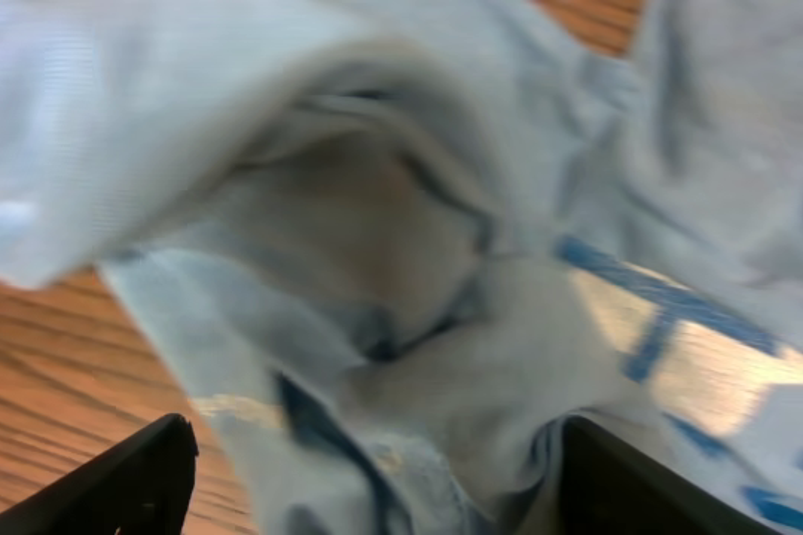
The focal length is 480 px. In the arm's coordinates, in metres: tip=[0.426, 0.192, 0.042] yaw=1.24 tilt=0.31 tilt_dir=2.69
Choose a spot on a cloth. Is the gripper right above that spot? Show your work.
Cloth: at (547, 161)
Where the gripper would land: (369, 396)
Gap right in the image: about 0.051 m
Gap up in the image: about 0.060 m
Image right, in the arm's axes = (cos(yaw), sin(yaw)) = (cos(1.24), sin(1.24)) = (0.325, 0.946)
Image up, in the arm's axes = (-sin(yaw), cos(yaw)) = (-0.946, 0.325)
Move = gap right * image right + gap up * image up = 0.051 * (0.325, 0.946) + 0.060 * (-0.946, 0.325) = (-0.040, 0.068) m
New position = tip + move = (0.426, 0.192) + (-0.040, 0.068) = (0.386, 0.260) m
Distance to move = sqrt((-0.040)^2 + 0.068^2) = 0.079 m
Lined up (within 0.02 m)? 0.079 >= 0.02, so no
